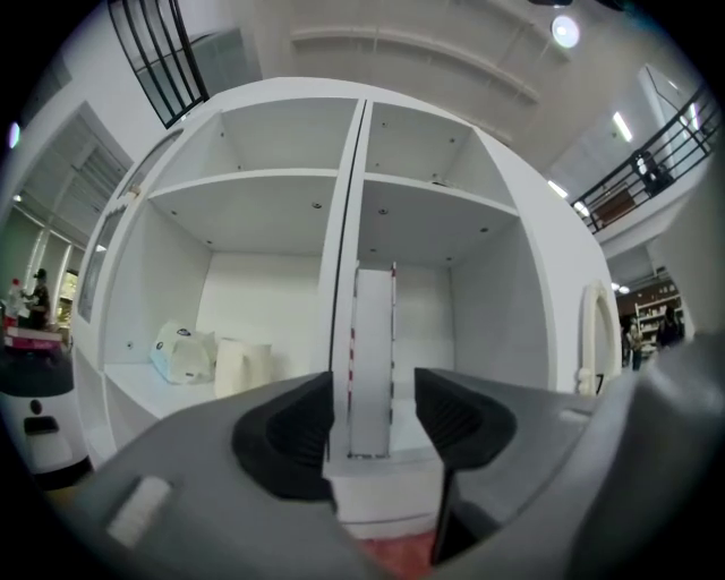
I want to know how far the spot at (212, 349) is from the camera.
Its depth is about 25.8 cm.

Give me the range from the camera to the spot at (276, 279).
I'd say 38.9 cm.

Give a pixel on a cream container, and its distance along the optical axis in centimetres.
(242, 367), 18.2 cm

